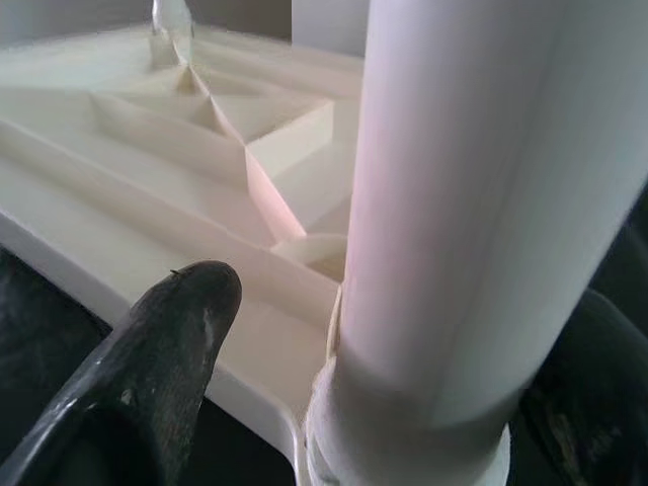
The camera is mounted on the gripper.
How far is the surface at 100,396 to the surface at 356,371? 3.8 cm
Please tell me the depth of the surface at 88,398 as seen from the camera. 5.5 cm
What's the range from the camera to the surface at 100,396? 5.6 cm
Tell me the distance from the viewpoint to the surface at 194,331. 7.2 cm
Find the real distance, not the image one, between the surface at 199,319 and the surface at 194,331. 0.3 cm
